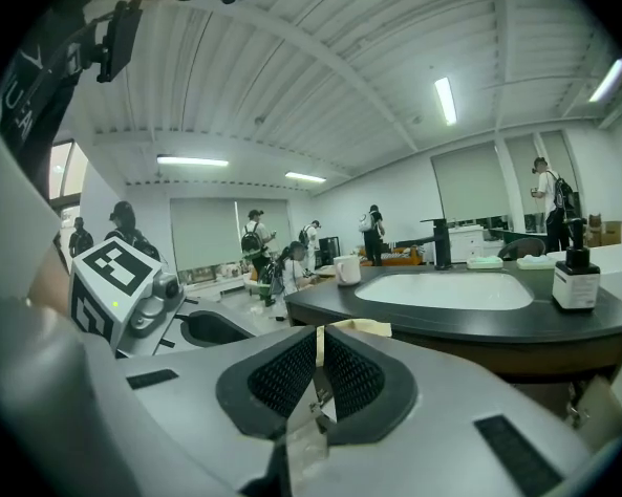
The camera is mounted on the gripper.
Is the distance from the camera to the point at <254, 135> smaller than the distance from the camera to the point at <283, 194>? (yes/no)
yes
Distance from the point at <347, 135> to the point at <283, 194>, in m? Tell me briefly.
2.89 metres or so.
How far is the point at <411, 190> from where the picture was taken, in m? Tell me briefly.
3.30 metres or so.
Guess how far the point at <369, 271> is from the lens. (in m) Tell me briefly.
Approximately 0.69 metres.
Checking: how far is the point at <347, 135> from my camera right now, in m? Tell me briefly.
Somewhere near 2.63 metres.
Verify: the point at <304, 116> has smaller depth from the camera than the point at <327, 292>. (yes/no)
no
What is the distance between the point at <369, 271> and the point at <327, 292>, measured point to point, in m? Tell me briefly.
Close to 0.30 metres.
